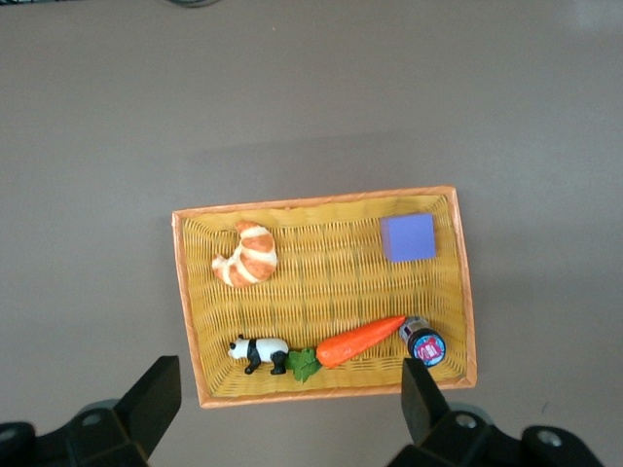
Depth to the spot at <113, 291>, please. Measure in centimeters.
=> 59.4 cm
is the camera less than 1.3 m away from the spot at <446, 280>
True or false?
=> True
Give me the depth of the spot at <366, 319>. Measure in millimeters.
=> 582 mm
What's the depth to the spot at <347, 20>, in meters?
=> 0.569 m
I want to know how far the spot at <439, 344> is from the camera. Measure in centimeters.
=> 49.7 cm
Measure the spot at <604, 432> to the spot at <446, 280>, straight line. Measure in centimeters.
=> 36.4 cm
